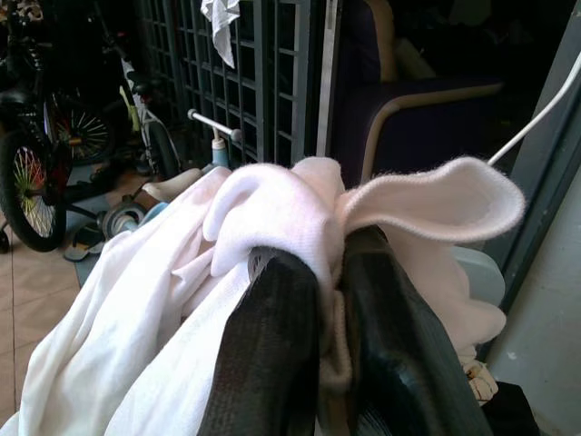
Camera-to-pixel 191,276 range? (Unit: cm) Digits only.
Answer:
13
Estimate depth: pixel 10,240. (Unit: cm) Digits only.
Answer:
138
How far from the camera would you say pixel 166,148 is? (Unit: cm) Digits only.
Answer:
140
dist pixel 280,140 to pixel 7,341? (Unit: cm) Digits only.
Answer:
101
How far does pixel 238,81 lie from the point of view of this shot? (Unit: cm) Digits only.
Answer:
134
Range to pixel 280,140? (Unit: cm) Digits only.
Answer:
129
